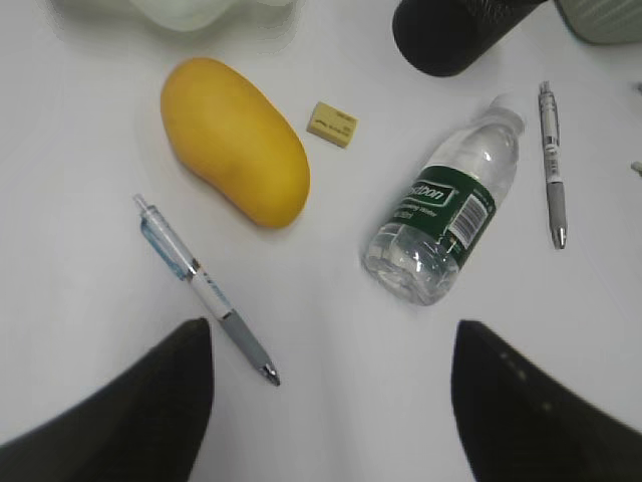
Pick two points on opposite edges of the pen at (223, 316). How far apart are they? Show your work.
Real size ≈ 14.2 cm
Edges: (137, 205), (277, 385)
Apparent size = √((277 - 137)² + (385 - 205)²) = 228 px
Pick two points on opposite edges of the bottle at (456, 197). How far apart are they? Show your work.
Real size ≈ 5.7 cm
Edges: (420, 171), (489, 221)
Apparent size = √((489 - 420)² + (221 - 171)²) = 85 px
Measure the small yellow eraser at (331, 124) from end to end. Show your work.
Real size ≈ 3.2 cm
Edges: (312, 115), (352, 134)
Apparent size = √((352 - 312)² + (134 - 115)²) = 44 px
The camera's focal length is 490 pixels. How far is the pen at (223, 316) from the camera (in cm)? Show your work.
Depth = focal length · real size / apparent size = 490 · 14.2 / 228 = 30.5 cm
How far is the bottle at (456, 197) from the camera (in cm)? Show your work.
Depth = focal length · real size / apparent size = 490 · 5.7 / 85 = 32.9 cm
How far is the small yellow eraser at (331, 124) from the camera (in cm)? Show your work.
Depth = focal length · real size / apparent size = 490 · 3.2 / 44 = 35.6 cm
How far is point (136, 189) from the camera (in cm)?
31.2
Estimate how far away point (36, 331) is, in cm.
27.8
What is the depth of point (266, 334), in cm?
31.7
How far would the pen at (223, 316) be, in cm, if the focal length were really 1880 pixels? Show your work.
Depth = focal length · real size / apparent size = 1880 · 14.2 / 228 = 117.1 cm
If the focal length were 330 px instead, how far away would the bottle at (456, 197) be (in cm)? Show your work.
Depth = focal length · real size / apparent size = 330 · 5.7 / 85 = 22.1 cm
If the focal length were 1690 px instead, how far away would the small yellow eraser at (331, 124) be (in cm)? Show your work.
Depth = focal length · real size / apparent size = 1690 · 3.2 / 44 = 122.9 cm
